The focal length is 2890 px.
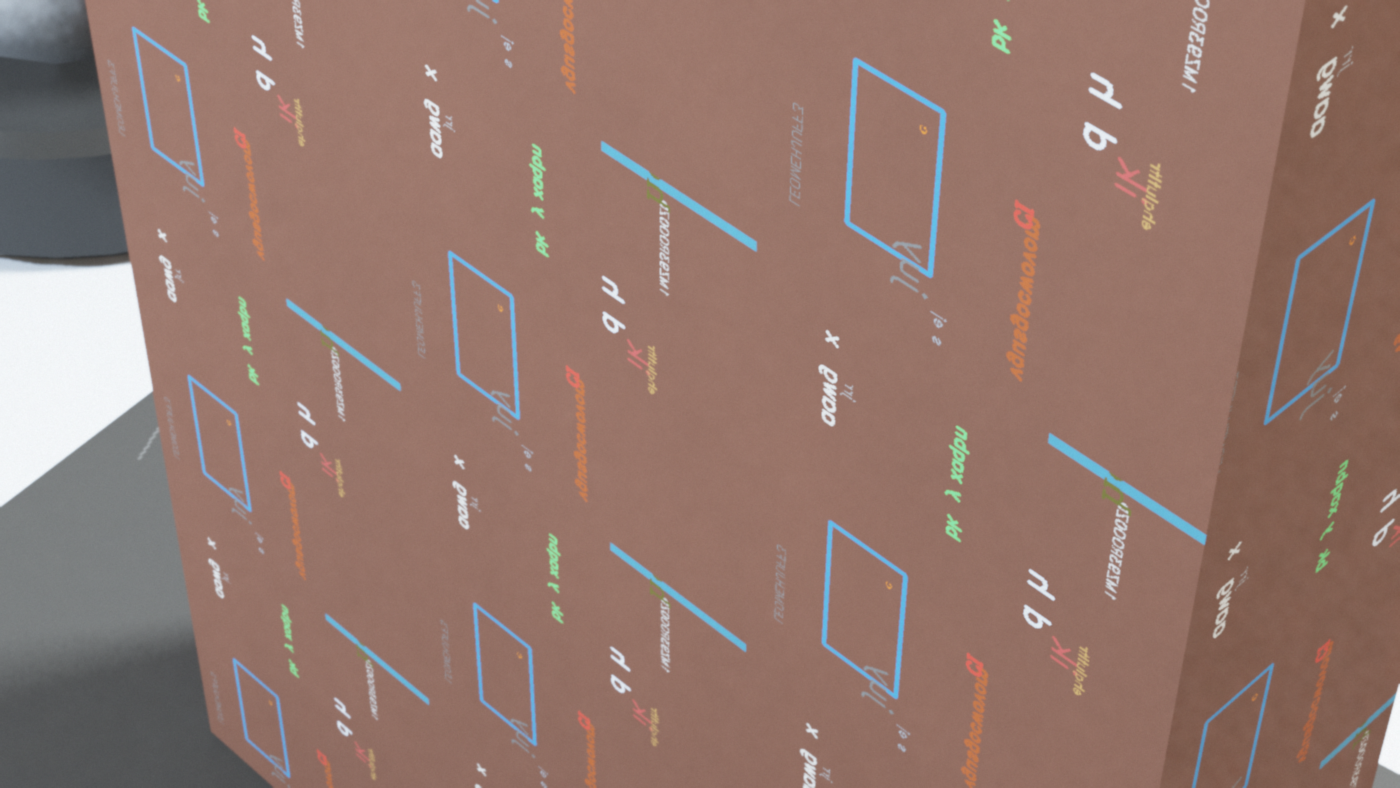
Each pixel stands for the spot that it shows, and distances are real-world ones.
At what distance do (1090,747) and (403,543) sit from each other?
13.8cm

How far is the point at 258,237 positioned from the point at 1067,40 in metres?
0.174

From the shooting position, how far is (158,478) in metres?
0.577

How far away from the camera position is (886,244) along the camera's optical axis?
305mm

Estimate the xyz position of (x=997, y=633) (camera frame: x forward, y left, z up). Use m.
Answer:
(0.326, -0.034, -0.027)

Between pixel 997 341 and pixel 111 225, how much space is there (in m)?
0.355

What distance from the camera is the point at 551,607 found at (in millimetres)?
404

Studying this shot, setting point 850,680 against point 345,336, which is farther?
point 345,336

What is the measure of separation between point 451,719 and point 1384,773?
0.594 feet

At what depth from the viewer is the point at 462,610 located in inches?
16.74

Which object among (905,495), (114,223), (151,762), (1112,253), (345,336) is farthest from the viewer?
(114,223)

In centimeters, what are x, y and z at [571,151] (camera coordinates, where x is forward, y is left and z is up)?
(34.1, 1.5, 2.9)

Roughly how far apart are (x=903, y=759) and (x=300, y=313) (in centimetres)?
11.7

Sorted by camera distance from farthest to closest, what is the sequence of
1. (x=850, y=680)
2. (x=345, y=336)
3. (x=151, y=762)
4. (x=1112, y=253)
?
(x=151, y=762) > (x=345, y=336) > (x=850, y=680) > (x=1112, y=253)

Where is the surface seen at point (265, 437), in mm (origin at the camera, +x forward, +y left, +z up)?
(446, 67, -7)

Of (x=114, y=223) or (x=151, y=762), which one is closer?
(x=151, y=762)

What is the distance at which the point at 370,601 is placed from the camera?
1.469 ft

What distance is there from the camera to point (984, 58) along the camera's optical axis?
278 mm

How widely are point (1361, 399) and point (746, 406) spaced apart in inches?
2.93

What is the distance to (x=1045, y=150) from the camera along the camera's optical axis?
0.914 ft

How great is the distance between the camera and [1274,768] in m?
0.343

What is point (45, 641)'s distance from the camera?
54.5cm
